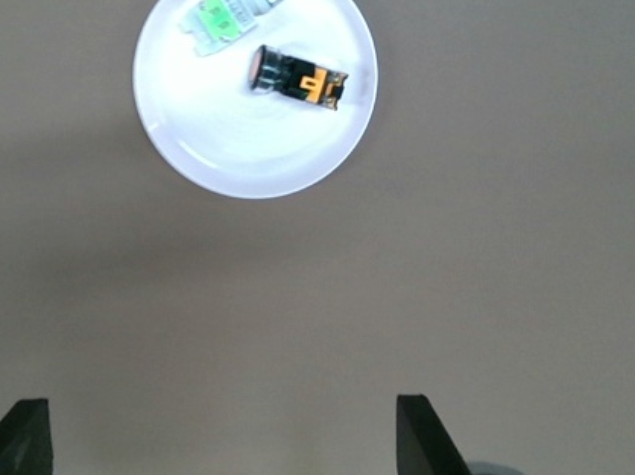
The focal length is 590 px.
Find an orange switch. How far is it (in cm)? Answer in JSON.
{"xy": [300, 79], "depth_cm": 43.3}
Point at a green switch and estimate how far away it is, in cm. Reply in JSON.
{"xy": [225, 12], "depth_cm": 42.2}
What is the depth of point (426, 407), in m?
0.138
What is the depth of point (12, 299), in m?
0.514
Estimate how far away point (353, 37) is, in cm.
45.4
